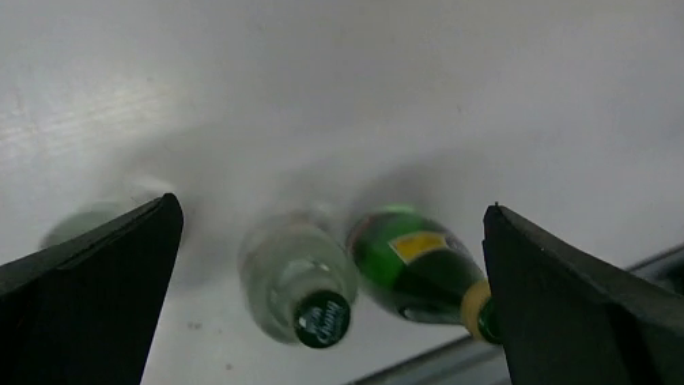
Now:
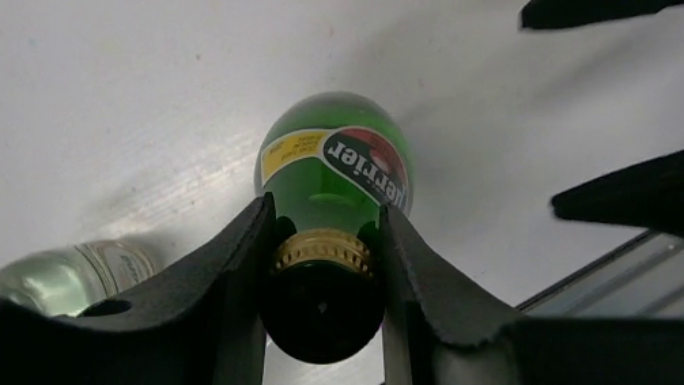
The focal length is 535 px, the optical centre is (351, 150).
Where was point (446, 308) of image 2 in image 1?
on the gripper
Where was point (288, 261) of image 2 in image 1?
on the gripper
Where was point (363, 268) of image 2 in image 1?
on the gripper
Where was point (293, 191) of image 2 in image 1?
moved
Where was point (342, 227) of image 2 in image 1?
on the gripper
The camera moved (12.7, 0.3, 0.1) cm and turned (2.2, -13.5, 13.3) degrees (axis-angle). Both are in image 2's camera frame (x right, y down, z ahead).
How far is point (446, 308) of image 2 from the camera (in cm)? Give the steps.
Match in image 1: it moves with the camera, so can't triangulate
Depth ≈ 7.6 cm
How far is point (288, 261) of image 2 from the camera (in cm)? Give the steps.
Match in image 1: it moves with the camera, so can't triangulate
Depth ≈ 9.8 cm
